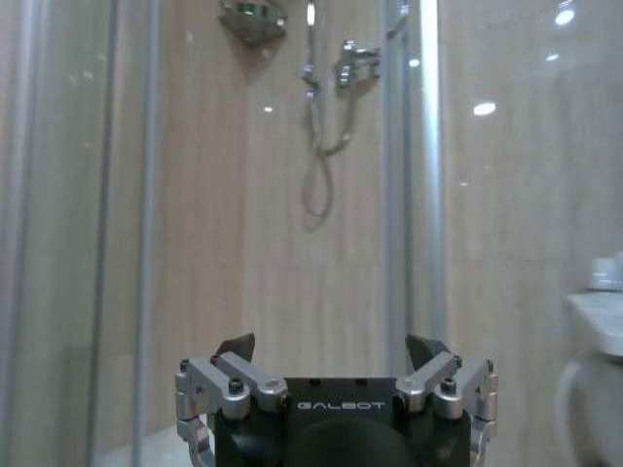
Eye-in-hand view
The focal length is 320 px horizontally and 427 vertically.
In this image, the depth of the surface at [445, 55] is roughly 102 centimeters.
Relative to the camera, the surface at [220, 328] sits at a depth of 127 centimeters.
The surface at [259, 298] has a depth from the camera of 136 centimeters.
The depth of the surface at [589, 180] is 89 centimeters.
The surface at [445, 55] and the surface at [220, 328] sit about 110 centimeters from each other.
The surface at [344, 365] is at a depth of 117 centimeters.
